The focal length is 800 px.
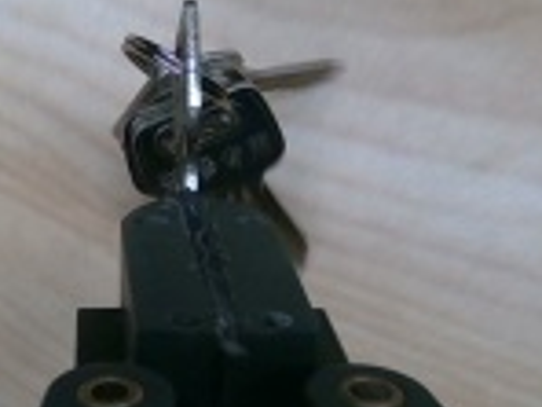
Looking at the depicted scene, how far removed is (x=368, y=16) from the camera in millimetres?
172

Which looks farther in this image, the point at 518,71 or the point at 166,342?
the point at 518,71

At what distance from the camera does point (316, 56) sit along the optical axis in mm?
171

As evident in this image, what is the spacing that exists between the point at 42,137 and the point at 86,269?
2.9 cm

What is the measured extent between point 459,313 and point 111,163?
7.8 cm

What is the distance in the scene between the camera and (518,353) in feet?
0.567

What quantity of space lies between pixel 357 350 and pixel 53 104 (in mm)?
81

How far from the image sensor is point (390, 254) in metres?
0.171

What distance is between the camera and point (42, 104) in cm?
16.3

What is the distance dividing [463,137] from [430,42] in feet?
0.068

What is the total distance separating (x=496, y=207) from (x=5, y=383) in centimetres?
10.8

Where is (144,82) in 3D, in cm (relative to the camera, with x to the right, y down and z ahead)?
(-2.7, -2.5, 16.5)

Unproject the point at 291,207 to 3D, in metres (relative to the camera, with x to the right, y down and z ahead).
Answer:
(0.003, 0.001, 0.169)

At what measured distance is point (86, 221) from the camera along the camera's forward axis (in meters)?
0.163

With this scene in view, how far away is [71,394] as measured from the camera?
0.072m

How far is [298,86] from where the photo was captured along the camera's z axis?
170mm

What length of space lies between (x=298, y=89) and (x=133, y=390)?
10.6 cm

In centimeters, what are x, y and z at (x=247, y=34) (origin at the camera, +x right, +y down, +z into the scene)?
(-0.6, -3.5, 16.9)

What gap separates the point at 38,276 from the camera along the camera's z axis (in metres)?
0.161
